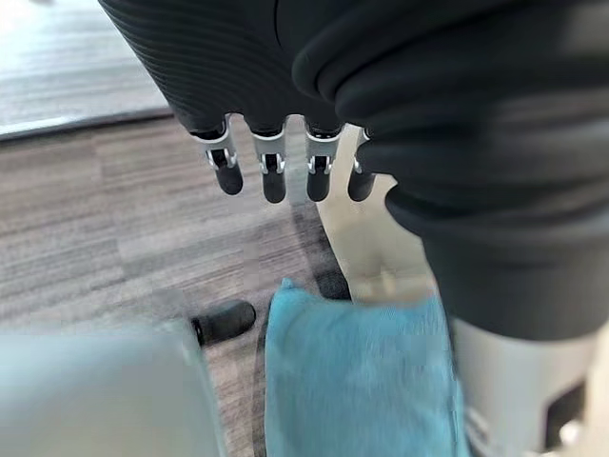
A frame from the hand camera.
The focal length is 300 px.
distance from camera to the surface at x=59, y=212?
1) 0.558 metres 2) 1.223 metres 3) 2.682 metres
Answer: 1)
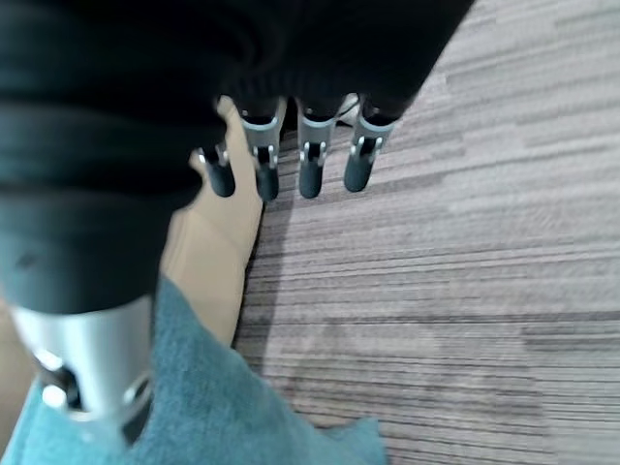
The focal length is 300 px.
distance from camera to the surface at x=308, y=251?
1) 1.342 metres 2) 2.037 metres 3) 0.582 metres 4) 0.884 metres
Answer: 3)
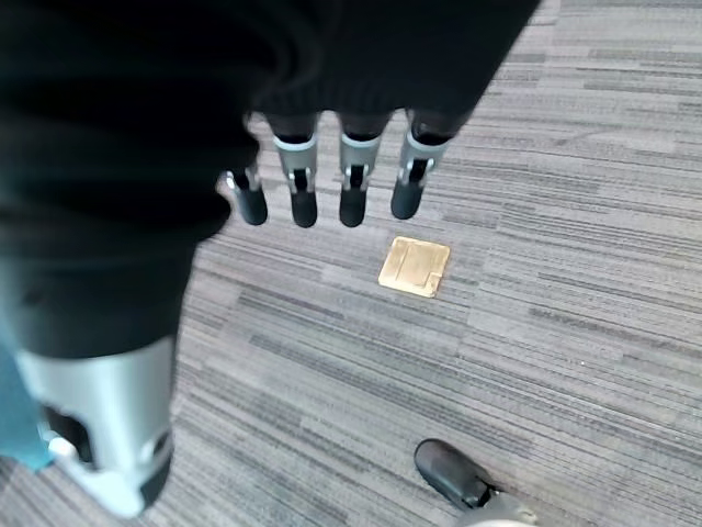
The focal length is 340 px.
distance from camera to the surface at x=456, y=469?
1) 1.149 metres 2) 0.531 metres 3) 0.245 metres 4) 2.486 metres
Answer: 2)
